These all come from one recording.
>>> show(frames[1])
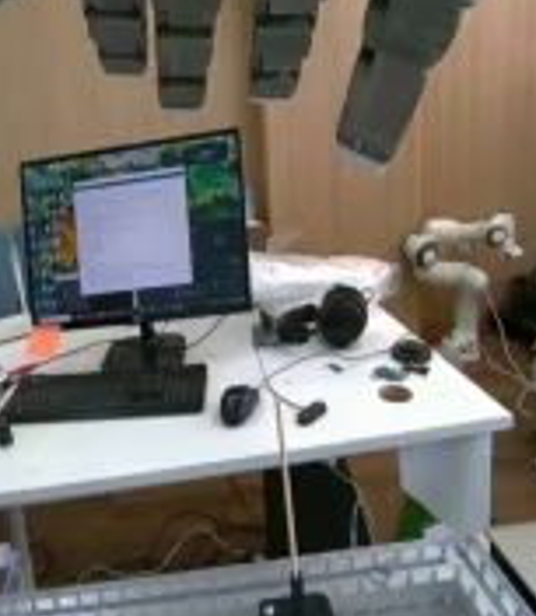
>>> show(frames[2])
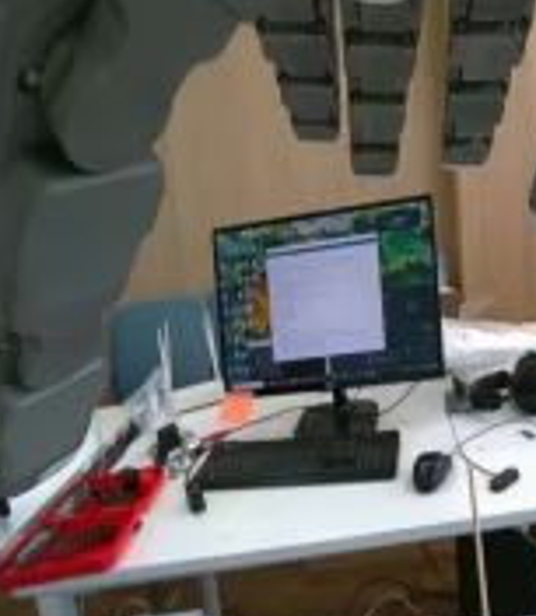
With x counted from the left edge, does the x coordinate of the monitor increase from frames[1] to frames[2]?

yes

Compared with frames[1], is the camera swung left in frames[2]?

yes

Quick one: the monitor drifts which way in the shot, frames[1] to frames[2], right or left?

right

